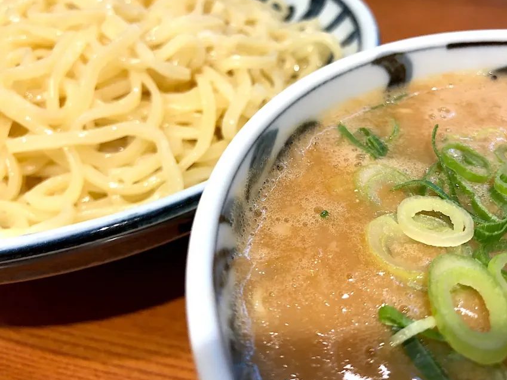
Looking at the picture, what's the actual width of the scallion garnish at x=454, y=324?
0.5 inches.
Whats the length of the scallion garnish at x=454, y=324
0.8 inches.
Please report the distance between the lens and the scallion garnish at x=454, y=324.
4.9 inches.
